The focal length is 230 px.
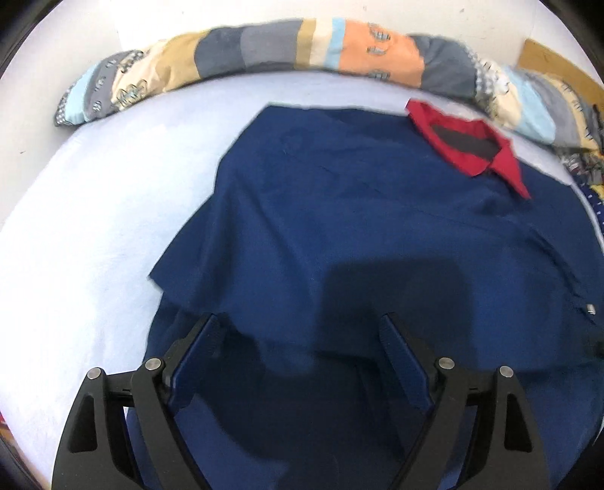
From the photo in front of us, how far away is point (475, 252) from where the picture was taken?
13.3cm

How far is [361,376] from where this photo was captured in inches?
4.23

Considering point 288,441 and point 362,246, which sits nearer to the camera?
point 288,441

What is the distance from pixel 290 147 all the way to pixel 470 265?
17.3 centimetres

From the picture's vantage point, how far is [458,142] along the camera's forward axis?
0.762 ft

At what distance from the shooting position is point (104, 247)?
6.69 inches

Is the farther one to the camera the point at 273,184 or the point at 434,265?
the point at 273,184

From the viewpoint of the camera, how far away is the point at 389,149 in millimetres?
206

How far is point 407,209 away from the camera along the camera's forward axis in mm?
158

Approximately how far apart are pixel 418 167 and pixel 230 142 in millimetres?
207

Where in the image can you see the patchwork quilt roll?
(264, 45)

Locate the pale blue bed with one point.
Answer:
[94, 226]

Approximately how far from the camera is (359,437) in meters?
0.089

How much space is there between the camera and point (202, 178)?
0.685 feet

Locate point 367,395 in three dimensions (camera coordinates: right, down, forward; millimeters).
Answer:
(35, 75, 102)

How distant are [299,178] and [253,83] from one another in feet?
1.133

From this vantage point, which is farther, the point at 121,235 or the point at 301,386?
the point at 121,235

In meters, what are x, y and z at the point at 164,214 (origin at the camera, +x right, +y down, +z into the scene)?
(-0.126, -0.035, 0.187)

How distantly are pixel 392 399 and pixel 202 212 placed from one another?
0.558ft
